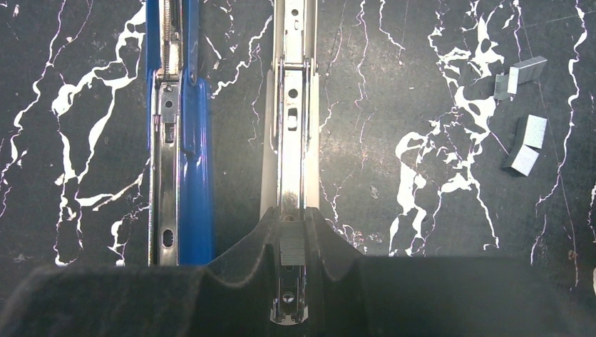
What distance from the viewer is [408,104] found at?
0.644 feet

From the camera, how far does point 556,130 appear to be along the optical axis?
0.199 metres

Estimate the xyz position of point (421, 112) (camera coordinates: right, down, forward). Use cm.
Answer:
(7.9, -3.6, 19.6)

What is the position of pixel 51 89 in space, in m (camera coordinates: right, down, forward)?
(-0.152, -0.049, 0.189)

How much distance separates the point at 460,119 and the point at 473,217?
0.063 meters

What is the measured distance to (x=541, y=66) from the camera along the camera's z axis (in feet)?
0.623

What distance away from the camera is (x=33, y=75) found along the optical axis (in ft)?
0.622

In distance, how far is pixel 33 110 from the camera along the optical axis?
188 mm

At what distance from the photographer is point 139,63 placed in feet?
0.630

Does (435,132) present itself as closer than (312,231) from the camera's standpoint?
No

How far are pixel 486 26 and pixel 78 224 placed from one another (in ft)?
0.940

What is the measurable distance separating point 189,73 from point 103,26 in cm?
7.9

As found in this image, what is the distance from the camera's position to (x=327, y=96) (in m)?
0.195

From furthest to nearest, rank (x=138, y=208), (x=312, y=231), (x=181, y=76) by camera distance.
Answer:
1. (x=138, y=208)
2. (x=181, y=76)
3. (x=312, y=231)

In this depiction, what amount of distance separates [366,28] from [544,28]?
11.9 cm

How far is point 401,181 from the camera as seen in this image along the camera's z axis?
19.3 centimetres

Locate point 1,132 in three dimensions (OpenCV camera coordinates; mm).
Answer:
(-181, -22, 187)

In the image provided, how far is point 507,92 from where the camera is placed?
18.8 cm

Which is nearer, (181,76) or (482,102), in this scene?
(181,76)

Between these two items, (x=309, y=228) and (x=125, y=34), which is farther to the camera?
(x=125, y=34)

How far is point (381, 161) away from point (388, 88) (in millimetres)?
47

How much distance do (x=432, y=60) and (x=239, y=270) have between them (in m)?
0.185

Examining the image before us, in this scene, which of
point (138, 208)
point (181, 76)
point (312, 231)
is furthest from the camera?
point (138, 208)
